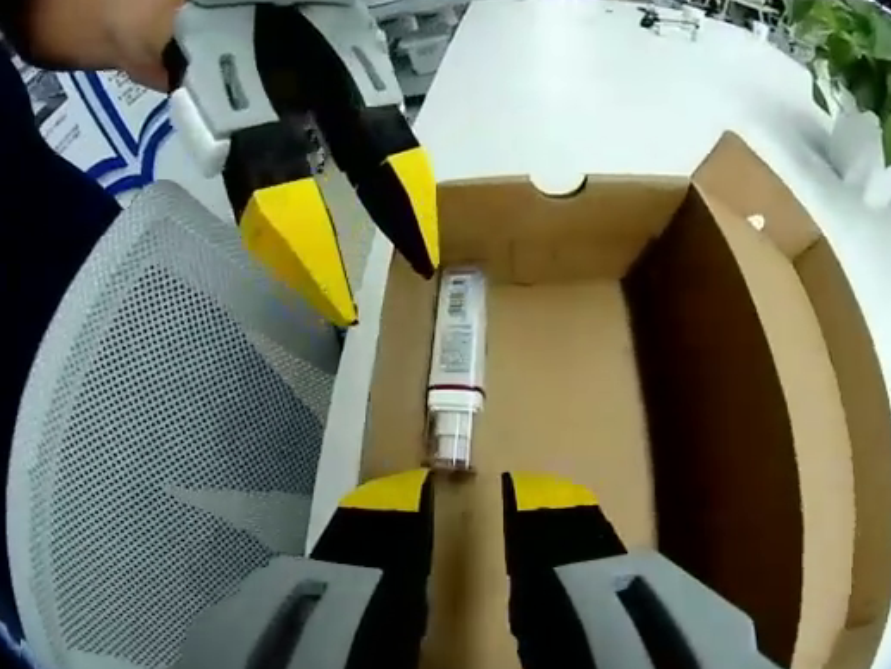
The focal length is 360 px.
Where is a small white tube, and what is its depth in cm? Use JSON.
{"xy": [455, 380], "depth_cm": 18.0}
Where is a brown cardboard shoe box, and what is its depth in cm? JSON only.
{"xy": [681, 362], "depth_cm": 17.4}
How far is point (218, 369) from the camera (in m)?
0.18
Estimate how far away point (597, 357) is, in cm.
20.6
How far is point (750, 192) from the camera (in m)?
0.16
